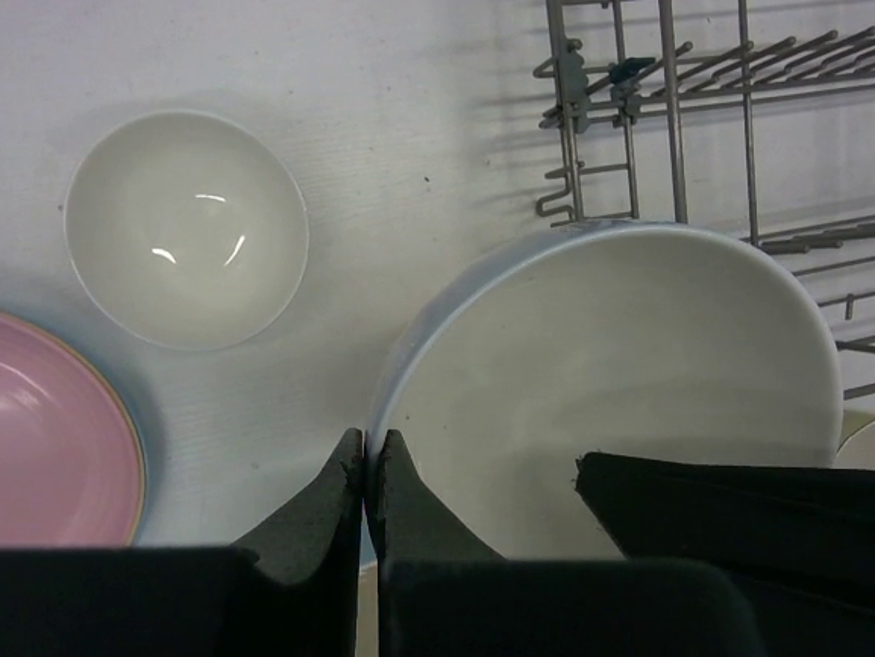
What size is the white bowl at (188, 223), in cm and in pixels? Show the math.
Physical size ≈ 12.3 cm
Opposite edges: (105, 312), (267, 150)
Size in pixels = √((267 − 105)² + (312 − 150)²) = 229 px
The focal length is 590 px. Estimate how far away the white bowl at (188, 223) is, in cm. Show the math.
Distance from the camera = focal length × physical size / size in pixels = 590 × 12.3 / 229 = 31.7 cm
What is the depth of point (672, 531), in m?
0.152
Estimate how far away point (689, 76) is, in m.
0.358
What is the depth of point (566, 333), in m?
0.176
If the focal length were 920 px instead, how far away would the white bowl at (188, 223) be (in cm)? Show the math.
Distance from the camera = focal length × physical size / size in pixels = 920 × 12.3 / 229 = 49.4 cm
